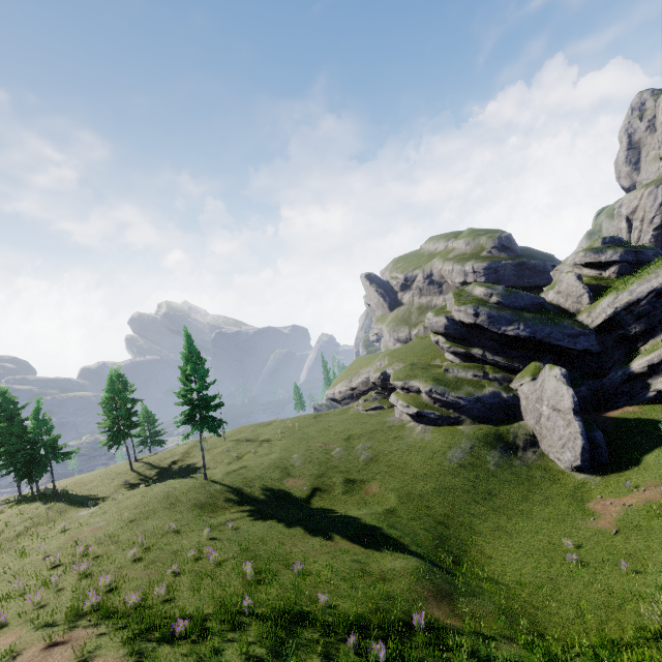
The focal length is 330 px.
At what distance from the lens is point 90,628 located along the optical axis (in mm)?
14023

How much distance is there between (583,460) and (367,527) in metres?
18.9

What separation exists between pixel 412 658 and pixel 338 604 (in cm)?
458

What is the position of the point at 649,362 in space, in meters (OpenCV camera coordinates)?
(29.25, 2.90, 30.44)

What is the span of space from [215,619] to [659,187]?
85.3 meters

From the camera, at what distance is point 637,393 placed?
1258 inches

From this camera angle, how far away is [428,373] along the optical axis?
4200 cm

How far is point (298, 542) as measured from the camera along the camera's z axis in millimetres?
22453

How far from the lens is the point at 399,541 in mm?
22594

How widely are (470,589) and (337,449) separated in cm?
2056

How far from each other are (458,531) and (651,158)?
4006 inches

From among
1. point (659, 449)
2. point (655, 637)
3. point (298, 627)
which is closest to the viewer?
point (298, 627)

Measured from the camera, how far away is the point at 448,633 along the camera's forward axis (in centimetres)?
1392

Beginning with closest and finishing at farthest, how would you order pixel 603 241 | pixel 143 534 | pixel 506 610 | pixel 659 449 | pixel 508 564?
pixel 506 610, pixel 508 564, pixel 143 534, pixel 659 449, pixel 603 241

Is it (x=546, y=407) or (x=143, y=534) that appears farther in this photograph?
(x=546, y=407)

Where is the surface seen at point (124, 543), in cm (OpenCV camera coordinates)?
(-1375, 1417, 2206)

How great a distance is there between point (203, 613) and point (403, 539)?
44.8 ft

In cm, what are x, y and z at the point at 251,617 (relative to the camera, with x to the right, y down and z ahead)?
(-344, 1243, 1438)

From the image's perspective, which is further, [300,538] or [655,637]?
[300,538]

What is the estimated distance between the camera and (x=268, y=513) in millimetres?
26828

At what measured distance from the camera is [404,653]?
42.9ft

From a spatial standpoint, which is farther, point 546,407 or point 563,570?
point 546,407

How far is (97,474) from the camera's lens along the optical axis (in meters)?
44.7
